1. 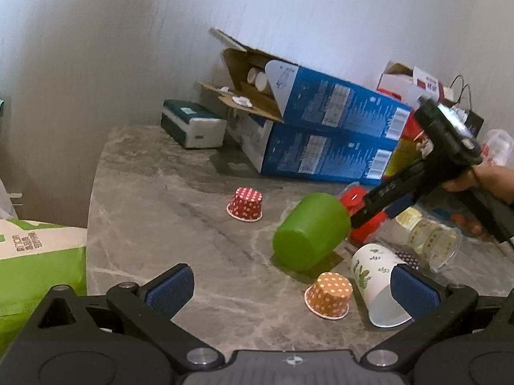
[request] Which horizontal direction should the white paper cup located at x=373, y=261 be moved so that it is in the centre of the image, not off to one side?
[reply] Left
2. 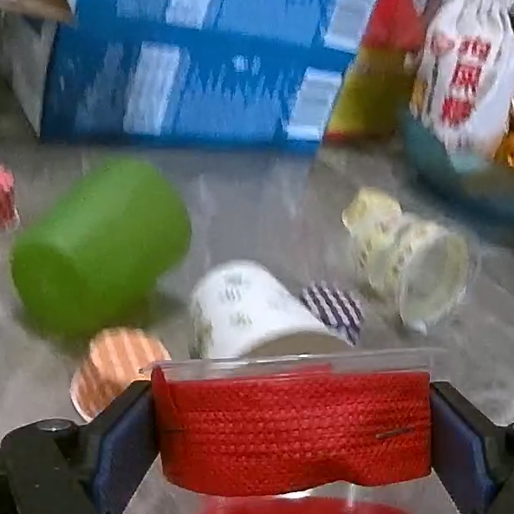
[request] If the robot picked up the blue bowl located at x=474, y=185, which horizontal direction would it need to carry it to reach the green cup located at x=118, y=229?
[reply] Left
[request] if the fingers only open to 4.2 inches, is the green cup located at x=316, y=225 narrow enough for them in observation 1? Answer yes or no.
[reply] Yes
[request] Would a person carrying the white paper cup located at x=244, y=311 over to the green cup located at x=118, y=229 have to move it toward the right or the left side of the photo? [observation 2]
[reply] Left
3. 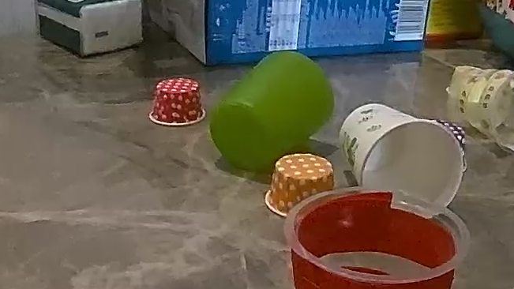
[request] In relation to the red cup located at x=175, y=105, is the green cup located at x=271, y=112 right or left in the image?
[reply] Right
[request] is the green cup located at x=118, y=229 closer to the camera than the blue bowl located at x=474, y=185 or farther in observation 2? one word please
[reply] Closer
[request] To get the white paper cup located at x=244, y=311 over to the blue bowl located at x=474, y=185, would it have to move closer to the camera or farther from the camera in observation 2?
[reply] Farther
